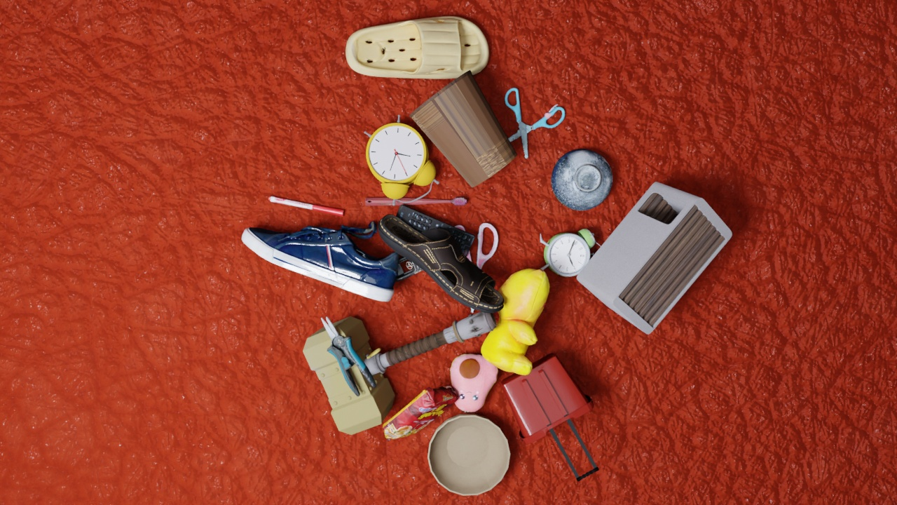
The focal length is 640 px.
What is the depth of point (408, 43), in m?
1.11
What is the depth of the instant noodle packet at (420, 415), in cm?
116.9
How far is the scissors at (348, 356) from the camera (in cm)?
109.8
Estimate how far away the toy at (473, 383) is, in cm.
120.1
